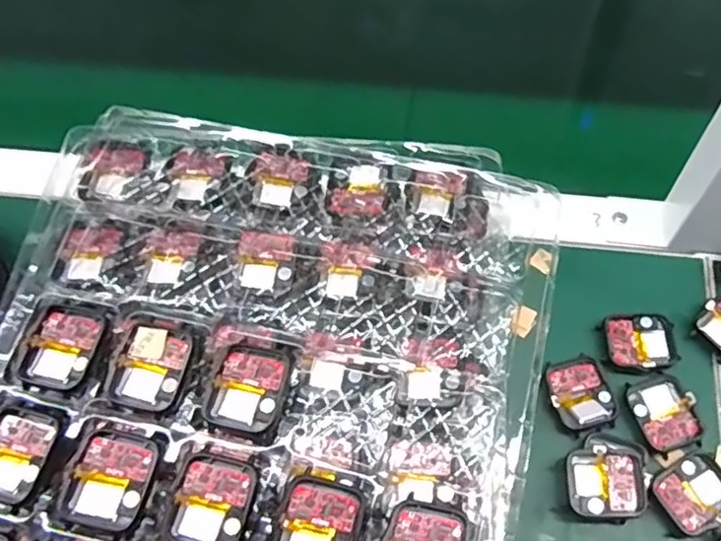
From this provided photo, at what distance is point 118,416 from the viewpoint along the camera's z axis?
12.19 inches

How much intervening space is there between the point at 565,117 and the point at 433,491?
0.317m

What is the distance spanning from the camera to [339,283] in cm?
33.7

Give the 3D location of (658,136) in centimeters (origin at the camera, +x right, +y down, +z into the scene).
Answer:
(22.7, -10.1, 45.2)

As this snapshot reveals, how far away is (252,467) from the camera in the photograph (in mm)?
287

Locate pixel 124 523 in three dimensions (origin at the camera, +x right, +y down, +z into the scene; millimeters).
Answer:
(-108, 117, 285)

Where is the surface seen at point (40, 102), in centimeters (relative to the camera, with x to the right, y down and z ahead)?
(-25.4, -13.2, 53.2)

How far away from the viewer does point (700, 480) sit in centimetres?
32.1

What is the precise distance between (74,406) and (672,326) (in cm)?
34.5

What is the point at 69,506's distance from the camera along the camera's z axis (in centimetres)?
28.7

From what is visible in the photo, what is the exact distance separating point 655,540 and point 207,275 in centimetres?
29.0

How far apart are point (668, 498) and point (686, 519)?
0.046ft

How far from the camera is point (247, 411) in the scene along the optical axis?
29.9 centimetres

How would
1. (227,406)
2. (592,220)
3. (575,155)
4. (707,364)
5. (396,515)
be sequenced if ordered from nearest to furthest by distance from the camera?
(396,515) < (227,406) < (707,364) < (592,220) < (575,155)

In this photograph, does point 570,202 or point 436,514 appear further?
point 570,202

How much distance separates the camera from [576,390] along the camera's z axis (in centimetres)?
35.6

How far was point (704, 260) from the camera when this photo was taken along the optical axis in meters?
0.395

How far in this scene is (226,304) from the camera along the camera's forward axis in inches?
13.11

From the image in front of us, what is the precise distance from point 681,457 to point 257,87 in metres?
0.423

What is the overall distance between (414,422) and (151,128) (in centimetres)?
23.3

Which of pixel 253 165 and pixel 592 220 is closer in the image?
pixel 253 165

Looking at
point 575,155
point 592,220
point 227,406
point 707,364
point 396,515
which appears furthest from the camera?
point 575,155

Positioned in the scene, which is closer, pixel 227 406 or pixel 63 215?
pixel 227 406
